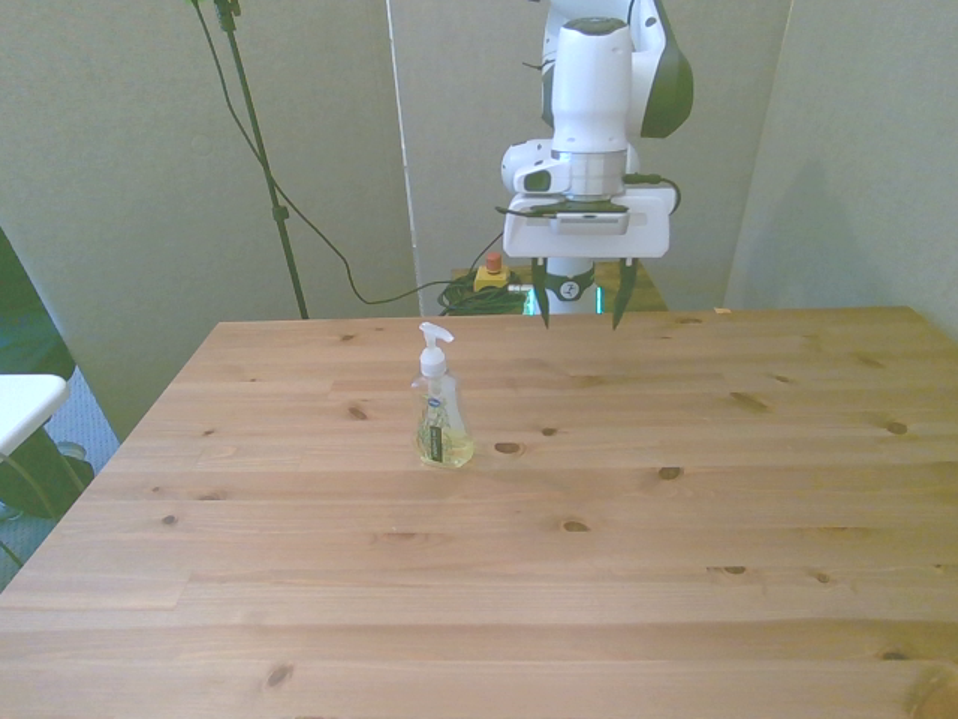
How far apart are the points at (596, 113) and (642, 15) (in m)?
0.23
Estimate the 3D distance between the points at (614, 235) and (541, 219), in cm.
8.8
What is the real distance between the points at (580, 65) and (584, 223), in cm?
17.0
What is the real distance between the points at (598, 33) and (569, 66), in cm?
4.0
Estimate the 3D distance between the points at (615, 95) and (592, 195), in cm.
10.3
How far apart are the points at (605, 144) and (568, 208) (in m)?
0.08
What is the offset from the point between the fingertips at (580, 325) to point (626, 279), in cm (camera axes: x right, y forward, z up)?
4.9, -4.6, 5.4
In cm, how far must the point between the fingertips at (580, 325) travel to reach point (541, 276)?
8.8
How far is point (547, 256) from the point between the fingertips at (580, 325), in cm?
10.5
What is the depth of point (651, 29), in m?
0.73
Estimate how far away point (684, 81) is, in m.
0.68
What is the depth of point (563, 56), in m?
0.61
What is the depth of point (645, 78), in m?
0.68
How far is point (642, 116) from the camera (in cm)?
69.4
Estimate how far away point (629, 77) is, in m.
0.61
